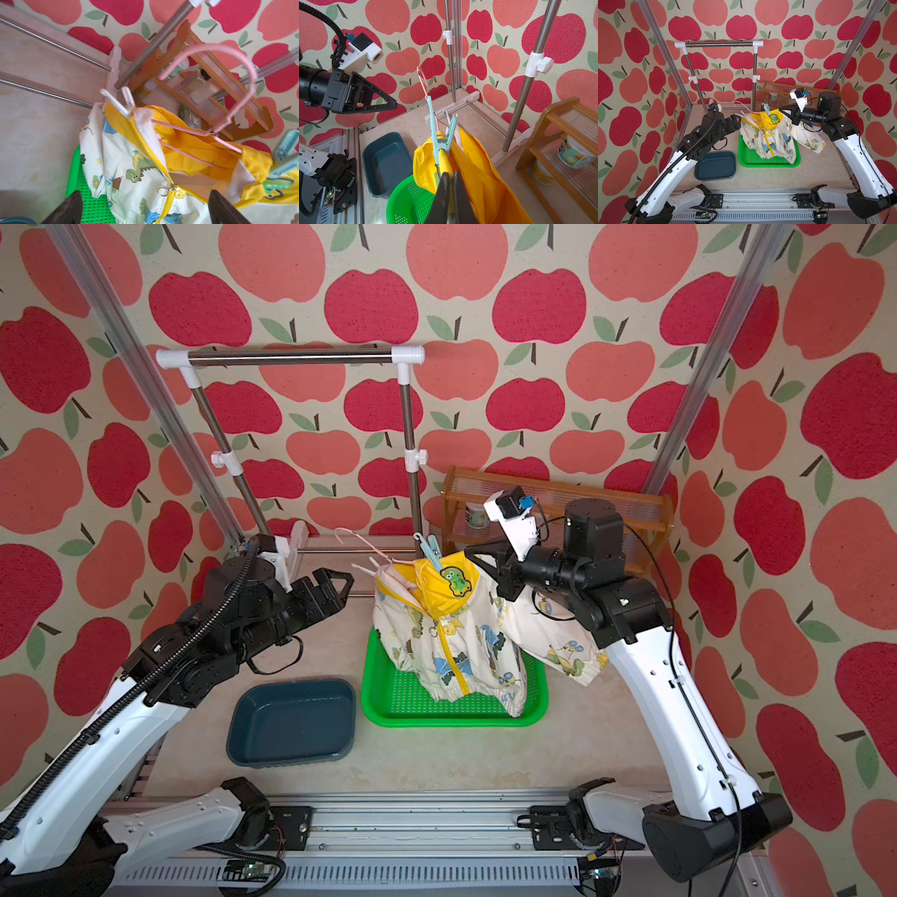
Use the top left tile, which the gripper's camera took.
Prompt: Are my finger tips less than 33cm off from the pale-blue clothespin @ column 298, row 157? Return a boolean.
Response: True

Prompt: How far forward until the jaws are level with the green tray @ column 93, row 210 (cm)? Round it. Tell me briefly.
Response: The green tray @ column 93, row 210 is 17cm ahead.

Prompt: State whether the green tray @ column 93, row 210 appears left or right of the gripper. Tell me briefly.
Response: Left, that's it.

